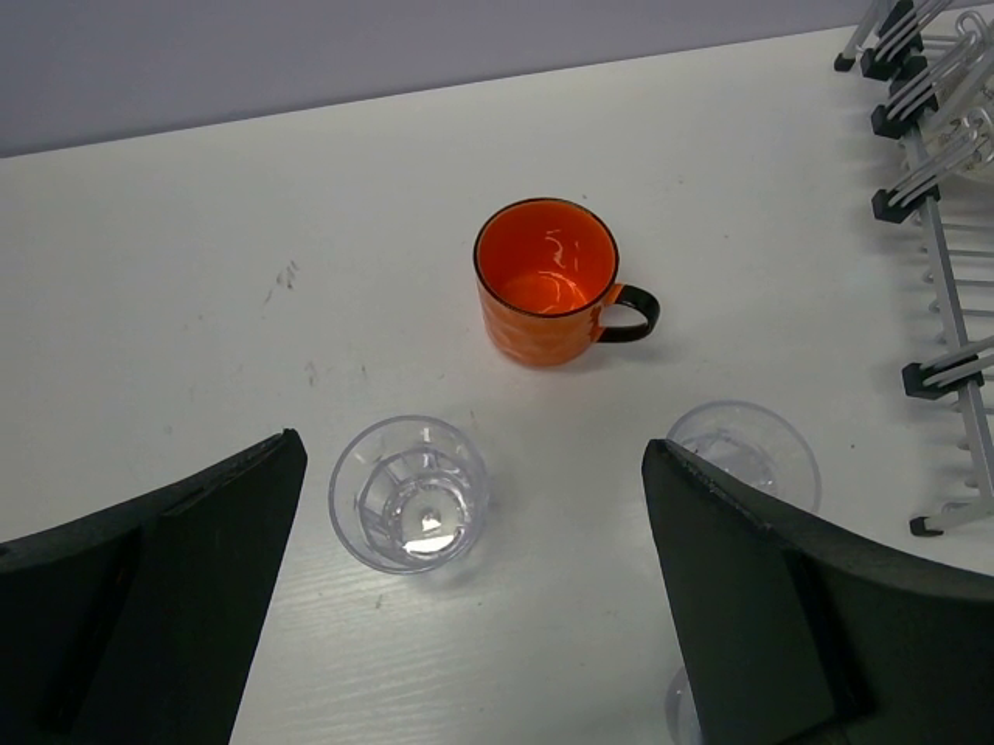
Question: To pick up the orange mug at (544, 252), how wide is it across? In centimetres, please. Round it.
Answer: 9cm

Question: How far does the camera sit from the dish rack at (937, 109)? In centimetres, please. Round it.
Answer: 41cm

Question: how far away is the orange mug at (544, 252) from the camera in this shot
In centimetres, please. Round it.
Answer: 43cm

